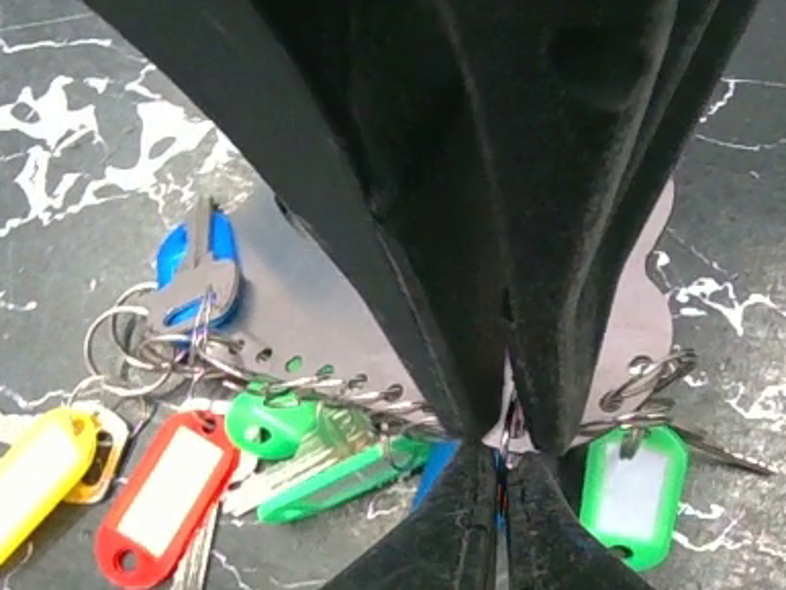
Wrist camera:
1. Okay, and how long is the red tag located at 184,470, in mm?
48 mm
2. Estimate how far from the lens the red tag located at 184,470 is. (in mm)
224 mm
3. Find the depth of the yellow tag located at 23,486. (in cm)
22.0 cm
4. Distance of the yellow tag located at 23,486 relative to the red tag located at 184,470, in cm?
4.0 cm
